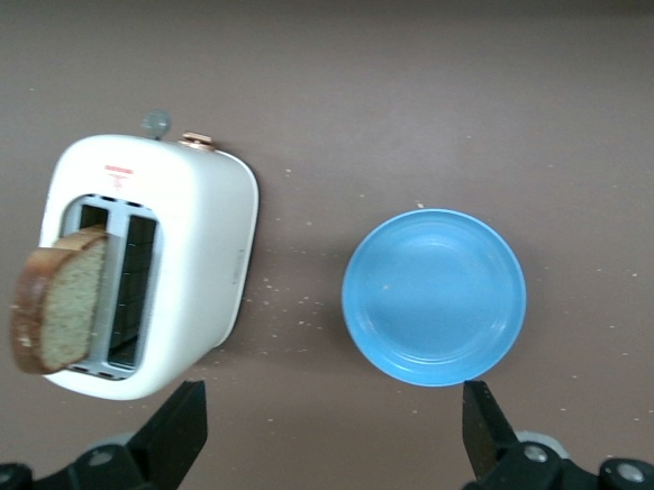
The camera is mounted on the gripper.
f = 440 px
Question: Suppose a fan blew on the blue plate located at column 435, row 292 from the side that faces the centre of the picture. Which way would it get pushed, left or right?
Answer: Right

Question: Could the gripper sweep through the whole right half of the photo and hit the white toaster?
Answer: No

